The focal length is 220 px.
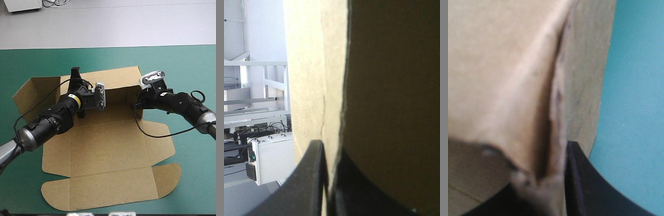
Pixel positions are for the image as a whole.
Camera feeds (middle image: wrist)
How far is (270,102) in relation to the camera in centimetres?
303.8

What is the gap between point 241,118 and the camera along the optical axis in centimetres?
250.7

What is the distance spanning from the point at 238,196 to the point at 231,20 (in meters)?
2.429

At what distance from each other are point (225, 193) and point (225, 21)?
2.361 metres

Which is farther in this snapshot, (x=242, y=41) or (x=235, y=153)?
(x=242, y=41)

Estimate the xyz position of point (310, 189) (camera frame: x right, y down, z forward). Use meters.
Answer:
(-0.007, 0.026, 0.073)

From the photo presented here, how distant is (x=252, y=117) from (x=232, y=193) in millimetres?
892

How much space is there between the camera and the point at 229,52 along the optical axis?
127.47 inches

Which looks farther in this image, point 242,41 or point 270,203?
point 242,41

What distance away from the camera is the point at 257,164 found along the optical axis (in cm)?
226.4

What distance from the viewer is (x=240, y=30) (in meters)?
3.300

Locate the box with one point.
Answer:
[398, 90]

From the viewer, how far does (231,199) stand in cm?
258.9

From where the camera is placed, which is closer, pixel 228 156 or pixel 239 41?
pixel 228 156

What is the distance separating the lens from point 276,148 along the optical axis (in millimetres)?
2380

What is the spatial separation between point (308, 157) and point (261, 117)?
8.761 feet

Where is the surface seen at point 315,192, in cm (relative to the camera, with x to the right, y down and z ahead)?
(-0.5, 2.7, 7.2)

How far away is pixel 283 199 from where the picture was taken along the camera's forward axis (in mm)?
67
